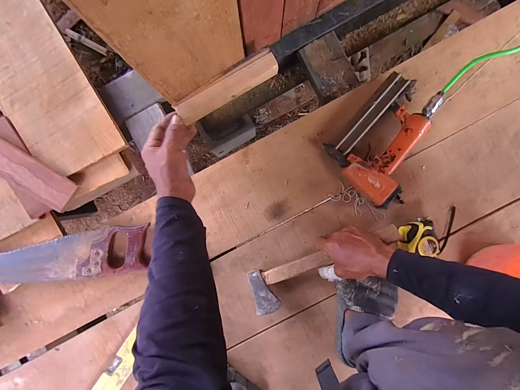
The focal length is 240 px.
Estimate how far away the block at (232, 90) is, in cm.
39.9
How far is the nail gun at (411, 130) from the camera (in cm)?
50.3
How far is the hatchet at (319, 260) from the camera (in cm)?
49.1
